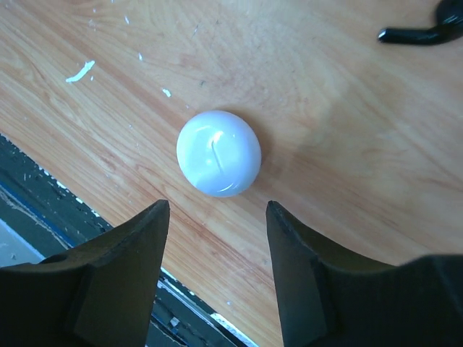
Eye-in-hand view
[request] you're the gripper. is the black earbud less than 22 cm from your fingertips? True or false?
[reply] true
